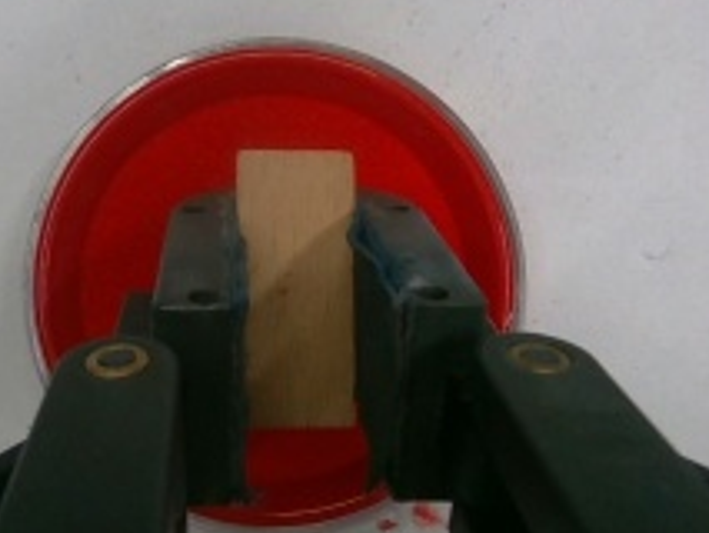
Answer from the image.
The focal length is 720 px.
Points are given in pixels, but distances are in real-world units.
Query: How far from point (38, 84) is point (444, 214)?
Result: About 3.0 inches
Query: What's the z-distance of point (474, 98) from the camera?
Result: About 5.3 inches
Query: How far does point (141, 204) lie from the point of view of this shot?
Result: About 4.6 inches
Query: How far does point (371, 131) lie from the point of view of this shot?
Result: About 4.7 inches
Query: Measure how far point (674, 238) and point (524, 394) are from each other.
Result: About 2.9 inches
